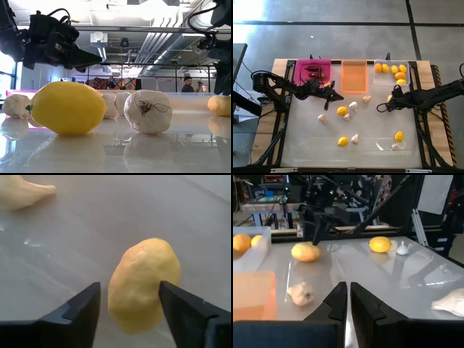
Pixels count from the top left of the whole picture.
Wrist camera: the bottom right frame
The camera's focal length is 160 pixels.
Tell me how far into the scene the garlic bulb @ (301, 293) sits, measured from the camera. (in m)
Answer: 0.264 m
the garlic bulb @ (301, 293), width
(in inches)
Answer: 1.5 in
